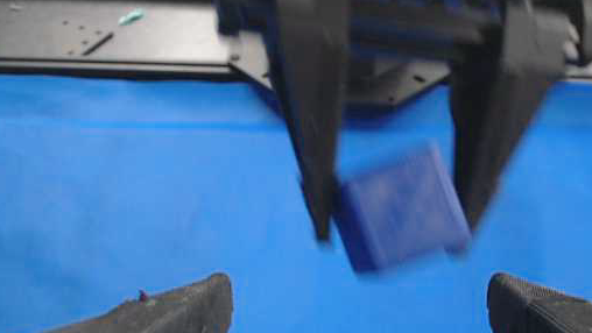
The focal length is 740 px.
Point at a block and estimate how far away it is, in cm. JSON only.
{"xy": [402, 207], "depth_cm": 19.4}
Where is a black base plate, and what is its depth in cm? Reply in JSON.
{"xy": [103, 36], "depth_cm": 69.2}
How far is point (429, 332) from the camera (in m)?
0.476
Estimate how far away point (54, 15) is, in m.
0.718
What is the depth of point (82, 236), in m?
0.520
